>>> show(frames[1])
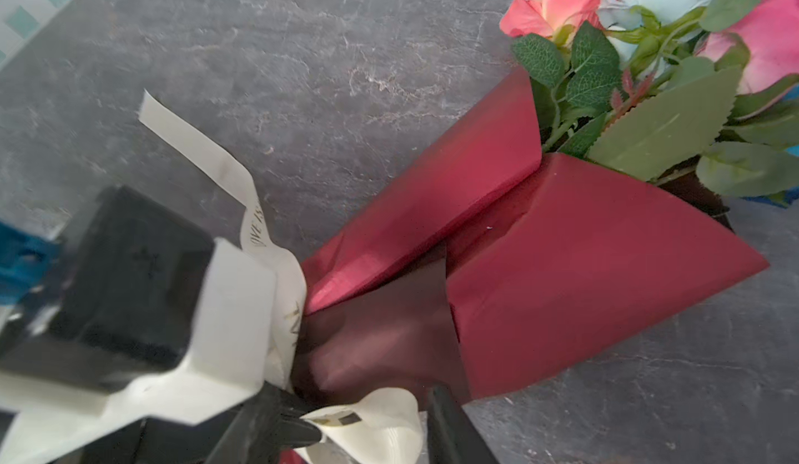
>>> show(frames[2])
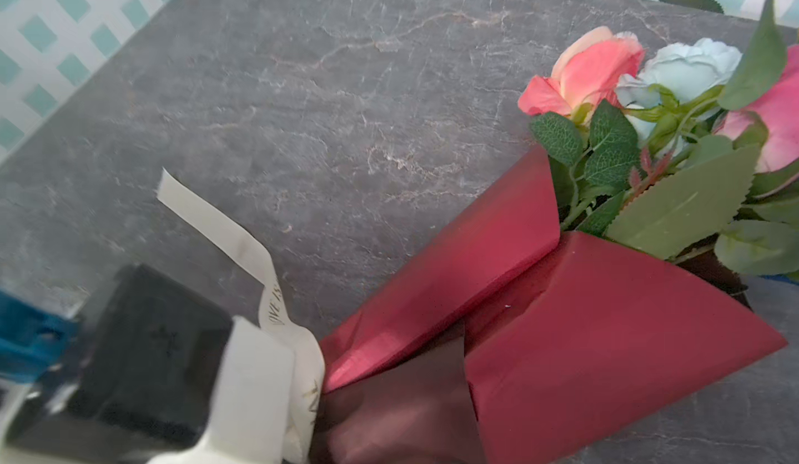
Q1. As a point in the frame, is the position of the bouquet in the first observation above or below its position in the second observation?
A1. Above

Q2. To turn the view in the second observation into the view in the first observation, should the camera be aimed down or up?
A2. Down

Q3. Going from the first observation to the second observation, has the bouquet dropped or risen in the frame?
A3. Dropped

